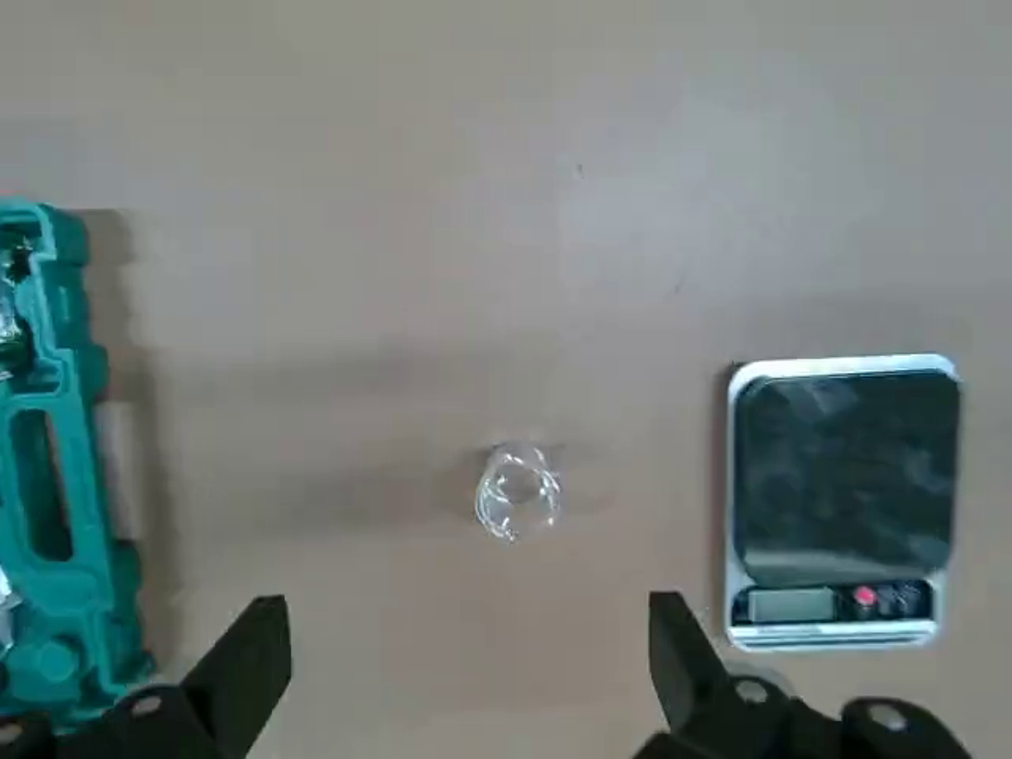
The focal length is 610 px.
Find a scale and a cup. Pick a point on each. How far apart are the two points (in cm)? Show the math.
Scale: at (842, 498), depth ≈ 39.2 cm
Cup: at (517, 492), depth ≈ 41.9 cm
Offset in the image plane ≈ 20.9 cm
Depth offset = 41.9 - 39.2 = 2.7 cm
Distance = √(offset in the image plane² + depth offset²) = √(20.9² + 2.7²) = 21.1 cm
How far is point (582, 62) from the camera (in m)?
0.38
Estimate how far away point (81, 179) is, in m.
0.39
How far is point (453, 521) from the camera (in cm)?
42.6
